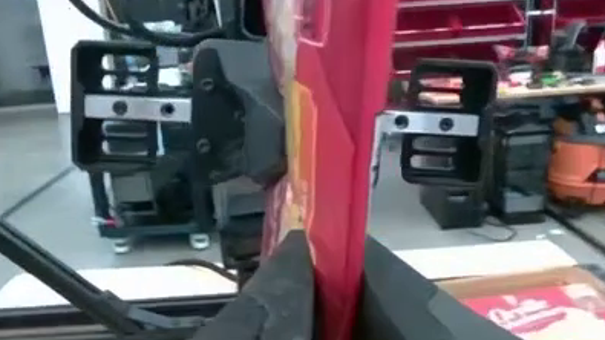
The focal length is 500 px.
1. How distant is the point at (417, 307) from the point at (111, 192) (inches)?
It comes to 111.0 inches.
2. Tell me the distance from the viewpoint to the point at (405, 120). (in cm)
The point at (405, 120) sits about 22.8 centimetres away.
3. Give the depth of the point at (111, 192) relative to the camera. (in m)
2.672 metres from the camera.
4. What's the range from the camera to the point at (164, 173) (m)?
Its depth is about 2.707 metres.
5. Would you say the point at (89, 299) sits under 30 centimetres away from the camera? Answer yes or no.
no
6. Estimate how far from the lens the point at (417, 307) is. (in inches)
2.7 inches.
